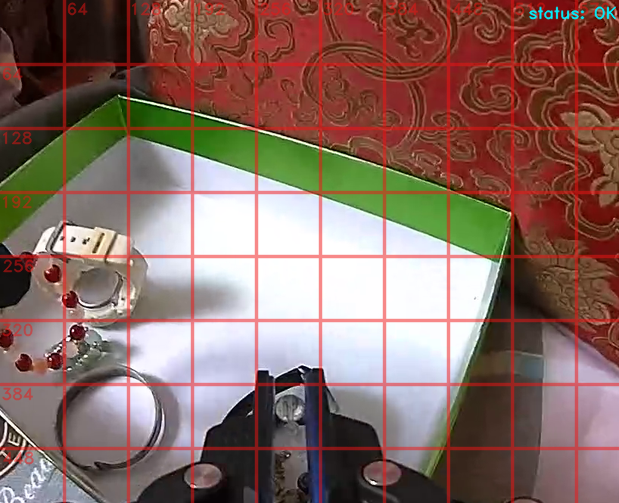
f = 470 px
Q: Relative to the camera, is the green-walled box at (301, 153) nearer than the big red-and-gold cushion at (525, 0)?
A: No.
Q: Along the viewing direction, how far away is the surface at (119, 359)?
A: Roughly 24.4 cm.
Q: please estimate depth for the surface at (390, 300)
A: Roughly 27.1 cm.
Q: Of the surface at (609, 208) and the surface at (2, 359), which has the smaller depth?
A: The surface at (609, 208).
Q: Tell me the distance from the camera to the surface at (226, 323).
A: Roughly 26.3 cm.
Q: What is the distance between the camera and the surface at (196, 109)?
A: Roughly 29.1 cm.
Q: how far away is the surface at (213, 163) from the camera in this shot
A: Roughly 30.4 cm.
